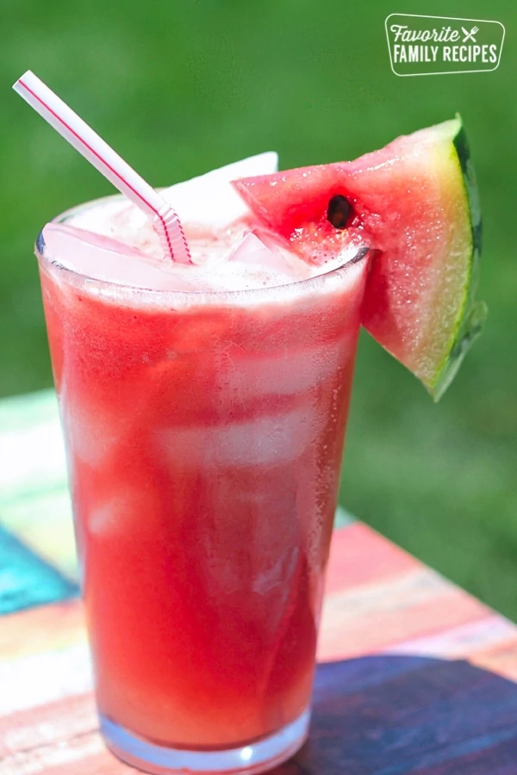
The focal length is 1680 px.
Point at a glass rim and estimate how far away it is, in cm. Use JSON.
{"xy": [182, 294], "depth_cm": 44.1}
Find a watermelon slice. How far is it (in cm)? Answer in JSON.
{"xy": [401, 240], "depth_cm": 48.5}
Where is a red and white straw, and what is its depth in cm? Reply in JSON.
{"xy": [106, 163], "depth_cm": 45.9}
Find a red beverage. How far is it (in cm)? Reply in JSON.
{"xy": [202, 503], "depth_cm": 46.4}
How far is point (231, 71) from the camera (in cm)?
53.3
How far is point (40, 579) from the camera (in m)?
0.580
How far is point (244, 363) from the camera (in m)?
0.449
